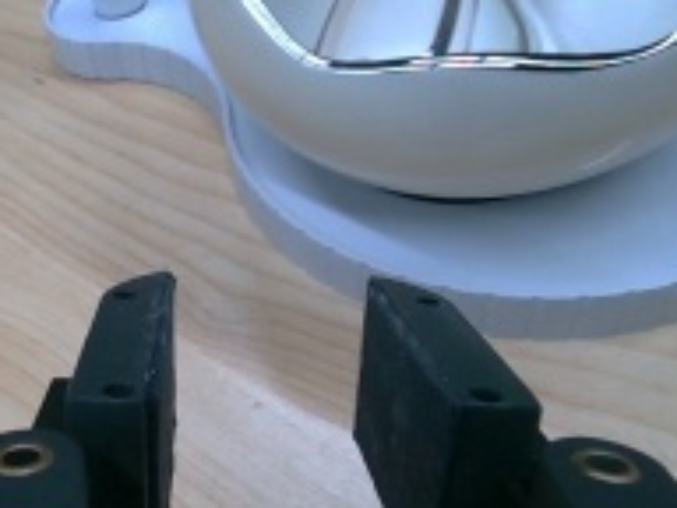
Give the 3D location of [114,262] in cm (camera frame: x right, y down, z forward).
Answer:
(-6.4, 0.2, 21.3)

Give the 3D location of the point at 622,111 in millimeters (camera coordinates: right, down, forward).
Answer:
(51, -26, 154)

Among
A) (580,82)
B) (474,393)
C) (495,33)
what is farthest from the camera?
(495,33)

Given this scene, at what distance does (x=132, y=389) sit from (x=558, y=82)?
0.339ft

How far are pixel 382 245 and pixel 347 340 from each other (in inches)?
0.99

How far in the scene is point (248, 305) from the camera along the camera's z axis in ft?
0.662

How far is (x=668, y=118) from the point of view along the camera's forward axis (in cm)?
16.2

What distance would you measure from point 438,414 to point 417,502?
0.039ft

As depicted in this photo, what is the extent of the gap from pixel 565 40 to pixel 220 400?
0.131m

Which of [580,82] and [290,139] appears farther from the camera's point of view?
[290,139]

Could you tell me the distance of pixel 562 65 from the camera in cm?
14.6

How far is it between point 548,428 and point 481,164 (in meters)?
0.060

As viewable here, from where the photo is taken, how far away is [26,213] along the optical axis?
22.9 cm

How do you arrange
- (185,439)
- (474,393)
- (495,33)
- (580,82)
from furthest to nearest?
(495,33) → (185,439) → (580,82) → (474,393)

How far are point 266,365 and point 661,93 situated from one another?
100mm

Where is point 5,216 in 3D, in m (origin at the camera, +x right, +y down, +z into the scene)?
(-0.104, -0.012, 0.227)

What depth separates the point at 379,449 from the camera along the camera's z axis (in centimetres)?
9.6

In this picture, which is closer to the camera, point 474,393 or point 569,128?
point 474,393

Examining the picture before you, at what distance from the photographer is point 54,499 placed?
2.36 inches

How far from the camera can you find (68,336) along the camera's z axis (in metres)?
0.195

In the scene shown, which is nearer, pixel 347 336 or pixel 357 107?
pixel 357 107

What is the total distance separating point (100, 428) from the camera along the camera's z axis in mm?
71

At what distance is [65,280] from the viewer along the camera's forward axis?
0.209 m
